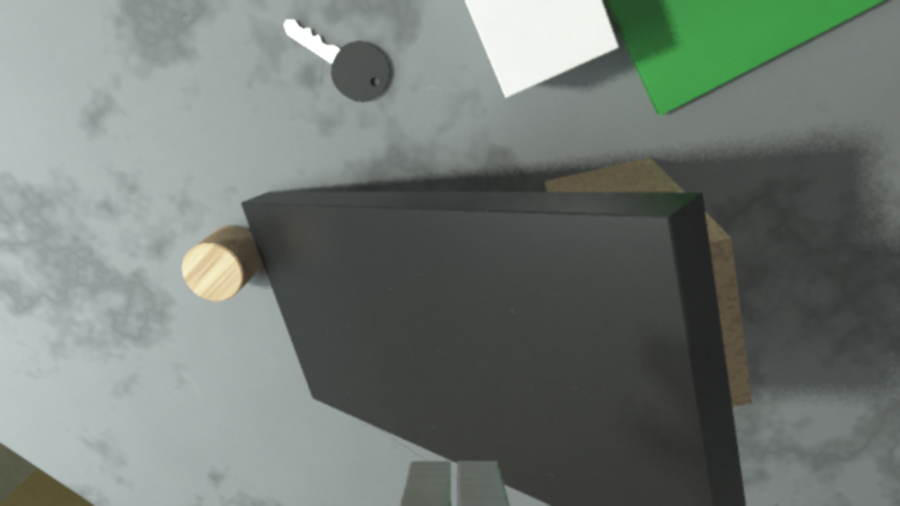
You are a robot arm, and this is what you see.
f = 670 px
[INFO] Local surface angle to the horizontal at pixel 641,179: 90 degrees
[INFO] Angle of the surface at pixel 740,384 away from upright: 90 degrees
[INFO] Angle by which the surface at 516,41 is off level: 0 degrees
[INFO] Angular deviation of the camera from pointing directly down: 20 degrees
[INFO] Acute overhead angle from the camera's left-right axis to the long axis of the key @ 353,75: 24 degrees
